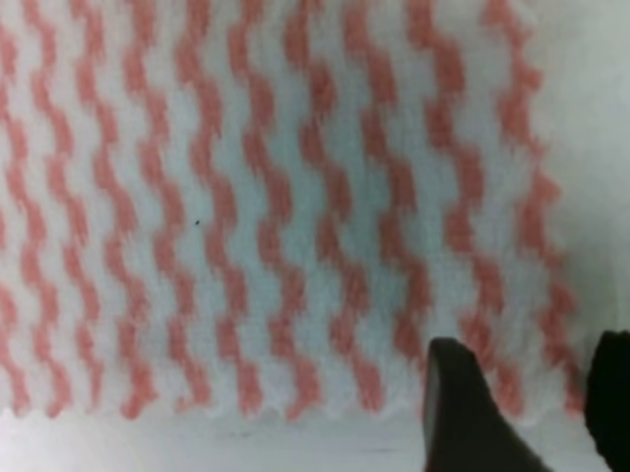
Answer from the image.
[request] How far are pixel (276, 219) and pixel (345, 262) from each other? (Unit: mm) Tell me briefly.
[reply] Pixel (345, 262) lies at a distance from pixel (276, 219) of about 19 mm.
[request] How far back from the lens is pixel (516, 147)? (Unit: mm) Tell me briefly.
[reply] Pixel (516, 147) lies at roughly 124 mm from the camera.
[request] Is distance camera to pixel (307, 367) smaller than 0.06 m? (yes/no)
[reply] no
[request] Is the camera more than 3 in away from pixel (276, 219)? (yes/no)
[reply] yes
